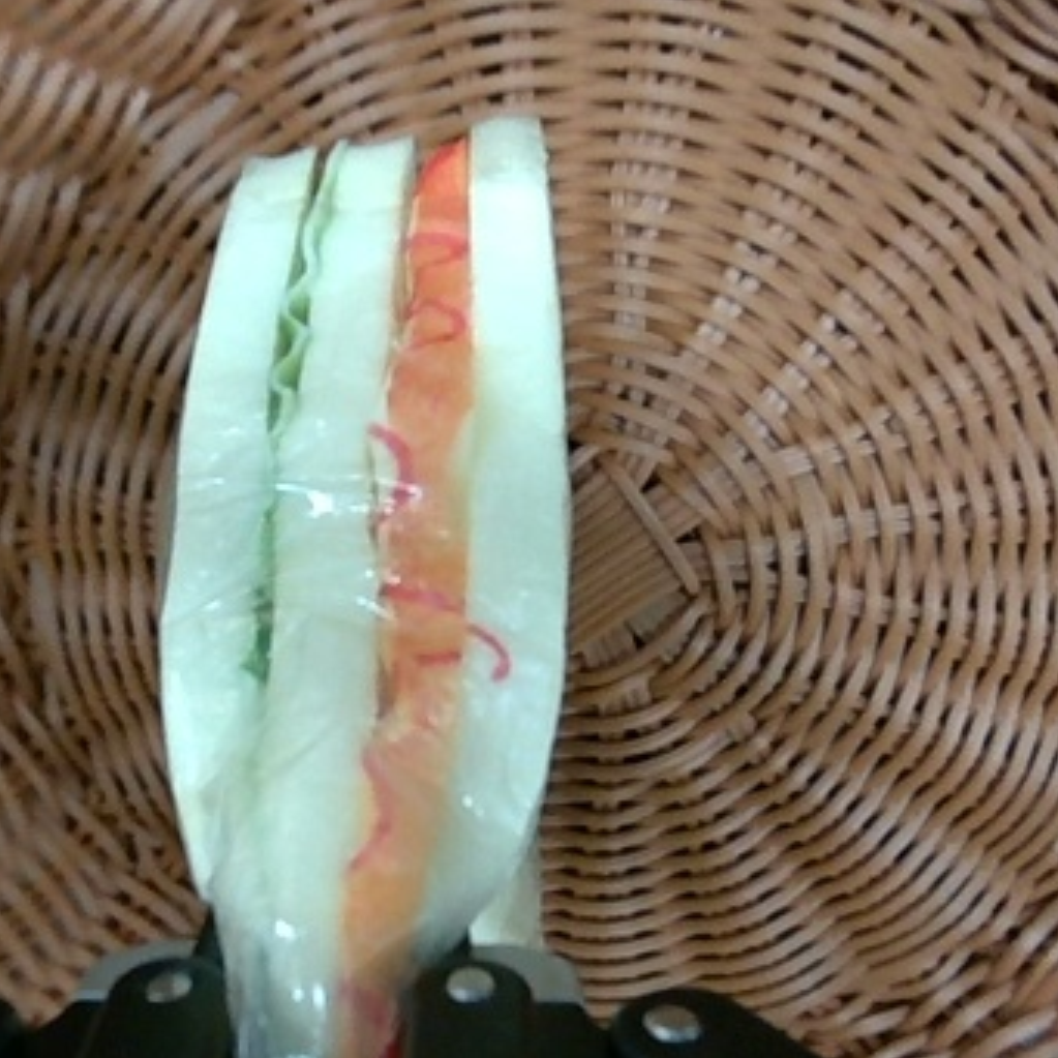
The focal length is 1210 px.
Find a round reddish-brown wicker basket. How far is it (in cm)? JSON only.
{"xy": [935, 401], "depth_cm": 20.5}
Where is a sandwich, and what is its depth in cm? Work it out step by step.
Position in the image: (367, 650)
Endpoints: (162, 677), (563, 677)
Size in the image = 563 − 162 = 401 px
Physical size ≈ 4.6 cm
Depth = focal length × physical size / size in the image = 1210 × 4.6 / 401 = 13.9 cm
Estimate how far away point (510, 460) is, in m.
0.146
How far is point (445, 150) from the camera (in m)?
0.171
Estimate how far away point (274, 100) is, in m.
0.207
